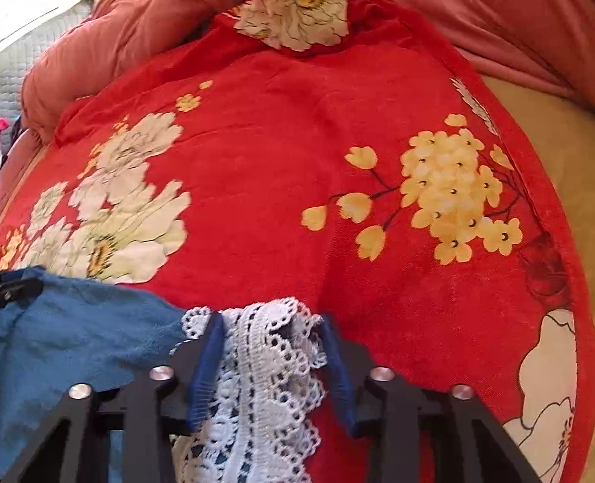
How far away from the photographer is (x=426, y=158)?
136mm

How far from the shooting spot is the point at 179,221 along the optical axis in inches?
6.85

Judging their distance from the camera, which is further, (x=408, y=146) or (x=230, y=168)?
(x=230, y=168)

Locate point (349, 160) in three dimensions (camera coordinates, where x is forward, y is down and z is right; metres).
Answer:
(0.153, -0.046, 0.030)

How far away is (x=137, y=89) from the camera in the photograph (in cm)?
37.1

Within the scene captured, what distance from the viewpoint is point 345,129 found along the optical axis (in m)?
0.17

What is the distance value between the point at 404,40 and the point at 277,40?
0.14m

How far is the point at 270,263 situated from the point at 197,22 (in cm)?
44.7

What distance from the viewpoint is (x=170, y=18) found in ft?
1.03

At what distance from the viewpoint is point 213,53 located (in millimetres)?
323

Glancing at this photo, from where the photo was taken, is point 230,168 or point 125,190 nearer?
point 230,168

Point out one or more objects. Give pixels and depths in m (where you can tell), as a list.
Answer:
- white lace cuff (260,390)
- pink duvet (503,6)
- denim (82,335): 0.125 m

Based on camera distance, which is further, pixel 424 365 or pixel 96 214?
pixel 96 214

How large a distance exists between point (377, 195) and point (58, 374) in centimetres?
21.8

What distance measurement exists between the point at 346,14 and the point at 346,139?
17.5 cm

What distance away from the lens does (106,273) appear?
167 mm

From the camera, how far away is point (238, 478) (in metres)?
0.06

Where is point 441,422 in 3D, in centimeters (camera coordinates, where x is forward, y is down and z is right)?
(6.1, 5.1, 4.3)
